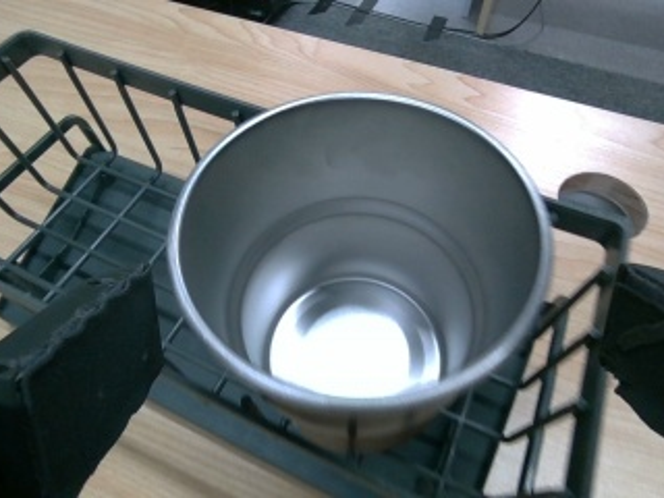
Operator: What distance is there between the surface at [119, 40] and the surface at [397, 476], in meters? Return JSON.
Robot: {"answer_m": 0.36}
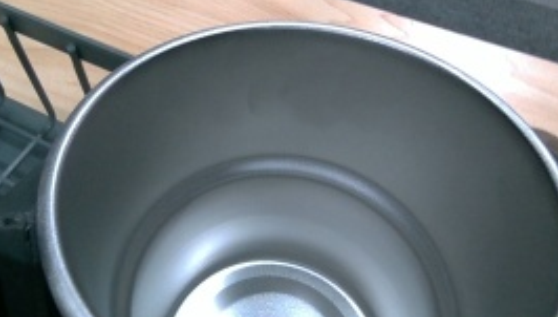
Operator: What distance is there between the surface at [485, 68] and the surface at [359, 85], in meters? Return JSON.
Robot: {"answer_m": 0.23}
